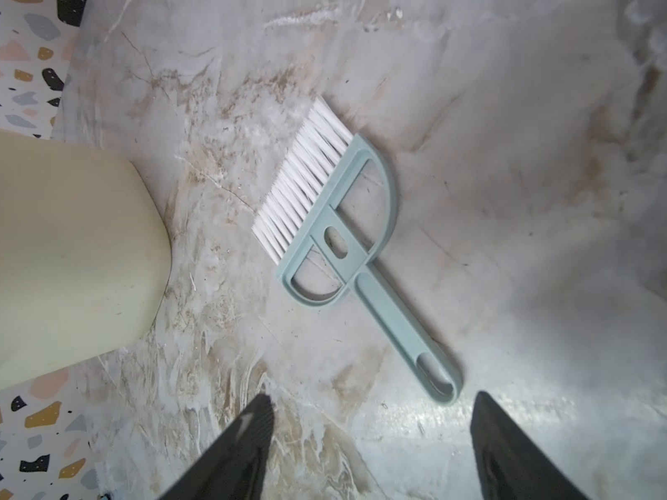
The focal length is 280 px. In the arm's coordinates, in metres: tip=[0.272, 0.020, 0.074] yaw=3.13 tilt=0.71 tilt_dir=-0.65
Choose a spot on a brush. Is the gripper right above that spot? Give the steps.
Brush: pixel (337, 217)
Where the gripper would land: (431, 348)
Offset right in the picture ≈ -0.061 m
Offset up in the picture ≈ 0.062 m
Picture right, in the arm's axes = (cos(yaw), sin(yaw)) = (cos(3.13), sin(3.13)) = (-1.000, 0.012)
Picture up, in the arm's axes = (-sin(yaw), cos(yaw)) = (-0.012, -1.000)
Move = offset right × picture right + offset up × picture up = -0.061 × (-1.000, 0.012) + 0.062 × (-0.012, -1.000) = (0.060, -0.063) m
Goal = tip + move = (0.272, 0.020) + (0.060, -0.063) = (0.332, -0.043) m
Distance to move = √(0.060² + (-0.063)²) = 0.087 m
Lined up (within 0.02 m)? 0.087 ≥ 0.02, so no
